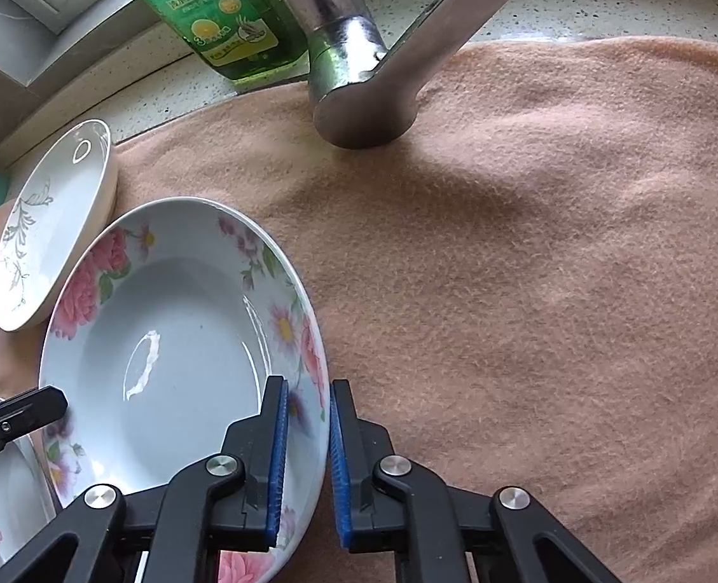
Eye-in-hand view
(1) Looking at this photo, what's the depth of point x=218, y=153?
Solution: 203 millimetres.
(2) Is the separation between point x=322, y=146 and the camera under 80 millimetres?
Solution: Nope.
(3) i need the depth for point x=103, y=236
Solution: 162 millimetres.
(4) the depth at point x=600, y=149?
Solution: 132 millimetres.
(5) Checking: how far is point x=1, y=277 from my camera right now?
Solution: 235 millimetres.
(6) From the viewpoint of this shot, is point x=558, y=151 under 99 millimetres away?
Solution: Nope.
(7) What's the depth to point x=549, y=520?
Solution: 60 millimetres.
